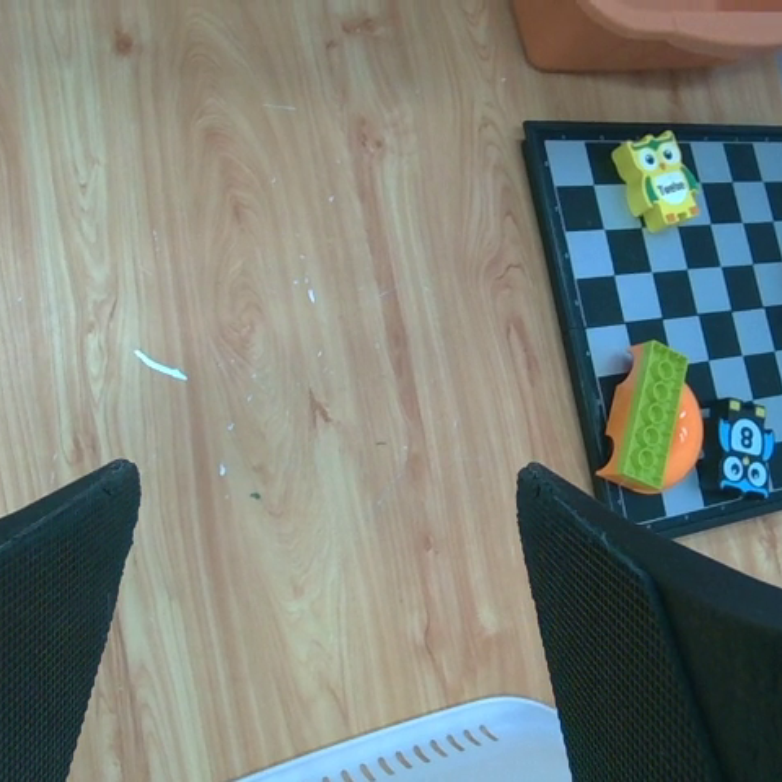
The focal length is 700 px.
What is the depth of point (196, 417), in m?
0.418
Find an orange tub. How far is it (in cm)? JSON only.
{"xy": [582, 36], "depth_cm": 48.8}
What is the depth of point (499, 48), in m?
0.542
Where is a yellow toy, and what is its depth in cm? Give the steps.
Location: (660, 180)
Edges: (643, 137), (673, 223)
Apparent size = √((673 − 643)² + (223 − 137)²) = 91 px
Actual size ≈ 6.9 cm
Depth = focal length × actual size ÷ apparent size = 700 × 6.9 ÷ 91 = 53.1 cm
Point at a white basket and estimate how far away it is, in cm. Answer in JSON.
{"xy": [487, 740], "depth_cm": 43.1}
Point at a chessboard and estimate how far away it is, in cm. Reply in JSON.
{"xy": [688, 285], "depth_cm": 53.9}
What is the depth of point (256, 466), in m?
0.425
